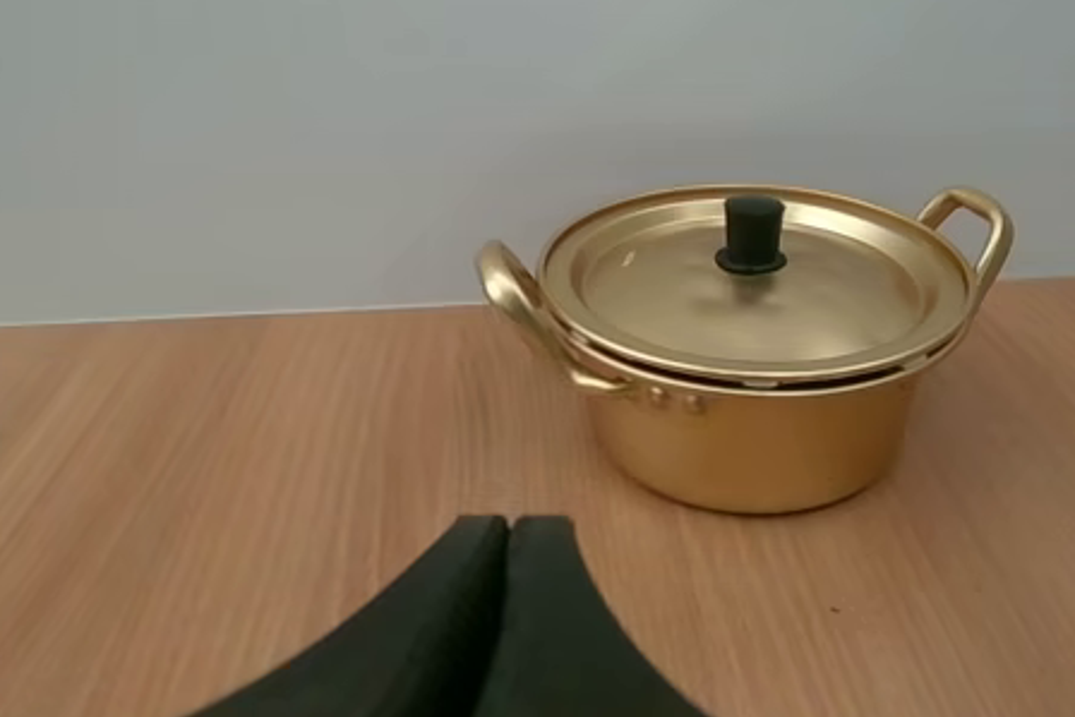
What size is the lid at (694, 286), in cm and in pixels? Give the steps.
Physical size ~ 16.4 cm
Opposite edges: (543, 286), (970, 286)
Size in pixels = 970 - 543 = 427 px
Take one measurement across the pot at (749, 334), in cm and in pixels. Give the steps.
Physical size ~ 12.5 cm
Opposite edges: (745, 188), (745, 511)
Size in pixels = 511 - 188 = 323 px
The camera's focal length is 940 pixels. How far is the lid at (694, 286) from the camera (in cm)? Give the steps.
Distance from the camera = focal length * physical size / size in pixels = 940 * 16.4 / 427 = 36.1 cm
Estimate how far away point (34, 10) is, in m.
0.42
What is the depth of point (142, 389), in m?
0.44
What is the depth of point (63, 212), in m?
0.47
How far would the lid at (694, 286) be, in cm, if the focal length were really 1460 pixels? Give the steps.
Distance from the camera = focal length * physical size / size in pixels = 1460 * 16.4 / 427 = 56.1 cm
